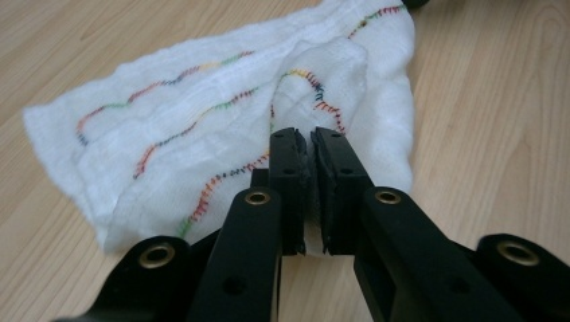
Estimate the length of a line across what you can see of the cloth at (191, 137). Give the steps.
Actual size ≈ 21.2 cm
Edge pixels: (47, 172), (409, 85)
Size in the image = √((409 − 47)² + (172 − 85)²) = 372 px
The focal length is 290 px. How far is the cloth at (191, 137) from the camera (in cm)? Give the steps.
Depth = focal length × actual size / size in the image = 290 × 21.2 / 372 = 16.5 cm
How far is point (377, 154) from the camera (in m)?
0.135
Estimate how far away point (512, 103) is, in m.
0.171
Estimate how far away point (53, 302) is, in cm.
13.6
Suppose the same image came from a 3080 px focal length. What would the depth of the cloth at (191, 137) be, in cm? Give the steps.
Depth = focal length × actual size / size in the image = 3080 × 21.2 / 372 = 175.5 cm
